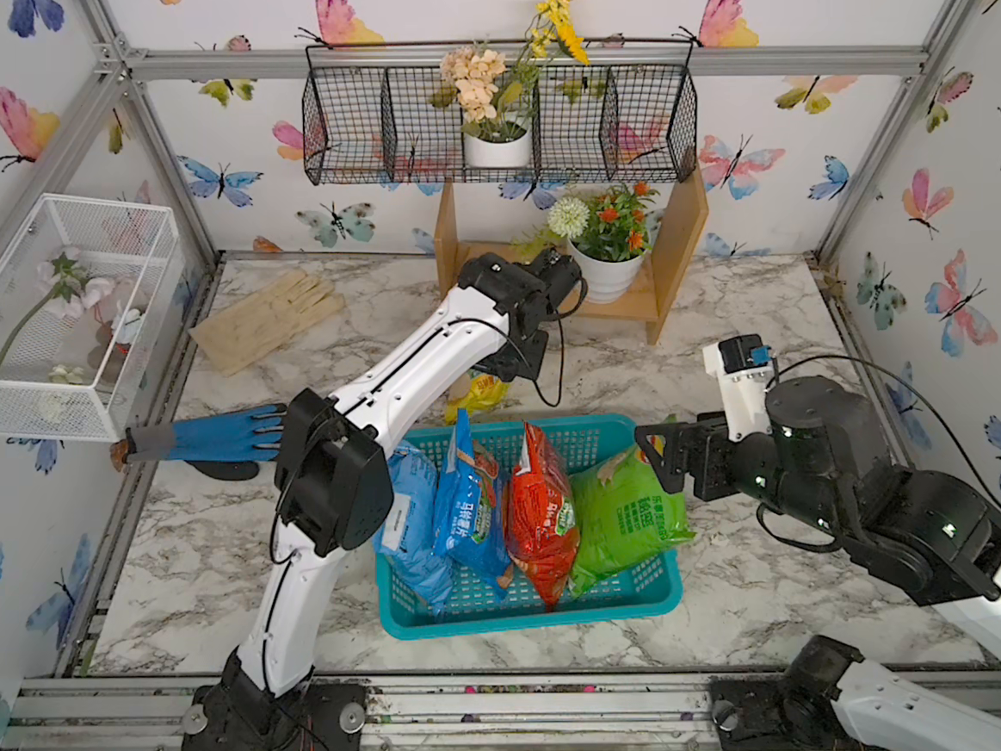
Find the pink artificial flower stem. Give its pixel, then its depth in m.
(71, 288), 0.761 m
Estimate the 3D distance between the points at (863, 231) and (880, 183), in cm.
11.6
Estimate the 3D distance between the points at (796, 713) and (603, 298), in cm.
60.0
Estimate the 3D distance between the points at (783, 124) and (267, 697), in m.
1.05
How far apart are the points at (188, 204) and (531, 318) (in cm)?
78.5
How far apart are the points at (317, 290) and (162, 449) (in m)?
0.37
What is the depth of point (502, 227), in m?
1.16
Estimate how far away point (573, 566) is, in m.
0.81
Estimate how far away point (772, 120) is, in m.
1.03
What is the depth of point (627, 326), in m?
1.12
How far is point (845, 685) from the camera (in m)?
0.64
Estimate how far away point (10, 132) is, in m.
0.78
